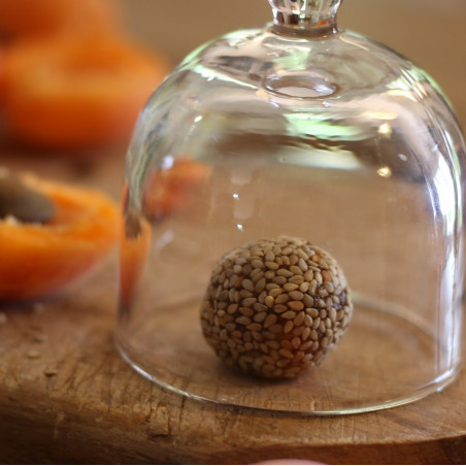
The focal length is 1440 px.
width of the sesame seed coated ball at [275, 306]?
Around 28 mm, I'd say.

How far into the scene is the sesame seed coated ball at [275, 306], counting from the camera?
The depth is 263 mm.

